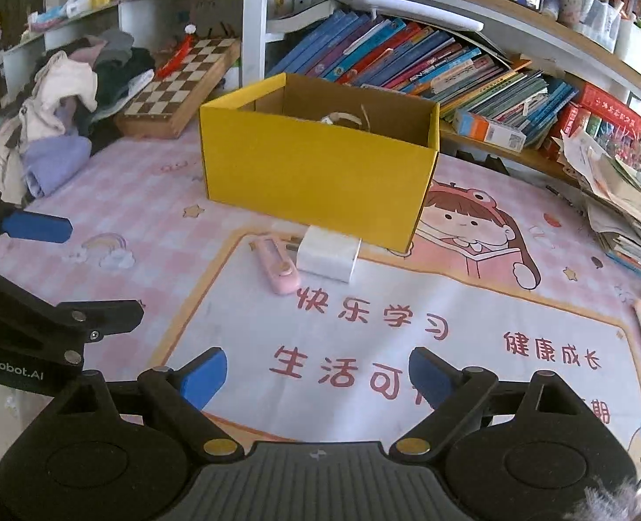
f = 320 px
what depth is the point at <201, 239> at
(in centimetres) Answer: About 32.5 centimeters
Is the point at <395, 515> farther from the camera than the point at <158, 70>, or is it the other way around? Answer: The point at <158, 70>
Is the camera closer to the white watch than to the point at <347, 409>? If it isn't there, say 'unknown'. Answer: unknown
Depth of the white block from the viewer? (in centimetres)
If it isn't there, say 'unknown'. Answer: About 28.6 centimeters
